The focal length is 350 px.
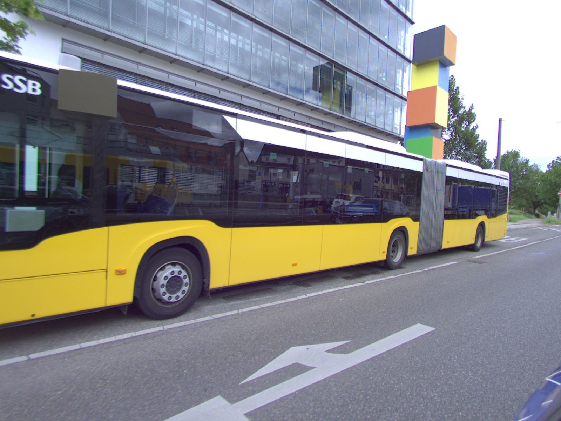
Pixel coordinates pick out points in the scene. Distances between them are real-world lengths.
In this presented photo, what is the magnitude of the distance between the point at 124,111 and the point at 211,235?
74.3 inches

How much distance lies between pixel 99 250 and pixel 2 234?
0.90 meters

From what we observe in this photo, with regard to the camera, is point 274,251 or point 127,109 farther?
point 274,251

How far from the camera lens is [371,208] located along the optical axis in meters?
7.68

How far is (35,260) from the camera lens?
3490 millimetres

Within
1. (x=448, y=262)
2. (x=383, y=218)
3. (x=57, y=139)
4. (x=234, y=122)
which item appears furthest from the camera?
(x=448, y=262)

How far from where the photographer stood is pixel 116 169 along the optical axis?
3.95m

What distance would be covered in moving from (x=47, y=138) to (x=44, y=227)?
89cm

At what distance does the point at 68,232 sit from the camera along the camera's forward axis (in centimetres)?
367

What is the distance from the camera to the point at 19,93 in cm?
331

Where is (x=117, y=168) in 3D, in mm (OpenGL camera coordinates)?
(-1861, 463, -3942)

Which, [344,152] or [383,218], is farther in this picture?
[383,218]

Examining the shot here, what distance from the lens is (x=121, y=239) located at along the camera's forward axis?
13.3 feet

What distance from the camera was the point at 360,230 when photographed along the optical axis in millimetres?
7374

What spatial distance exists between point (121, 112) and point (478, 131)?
4170cm

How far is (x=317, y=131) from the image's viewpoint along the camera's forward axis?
612 cm

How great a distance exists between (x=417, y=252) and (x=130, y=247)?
7.64 meters

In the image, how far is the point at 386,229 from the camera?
26.4 feet

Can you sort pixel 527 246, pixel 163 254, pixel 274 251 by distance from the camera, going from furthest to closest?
1. pixel 527 246
2. pixel 274 251
3. pixel 163 254

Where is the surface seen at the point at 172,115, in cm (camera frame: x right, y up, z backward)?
(-137, 115, -437)

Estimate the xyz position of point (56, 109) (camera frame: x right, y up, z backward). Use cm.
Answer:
(-230, 100, -355)

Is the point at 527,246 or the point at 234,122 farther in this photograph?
the point at 527,246

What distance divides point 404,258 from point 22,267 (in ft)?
25.5
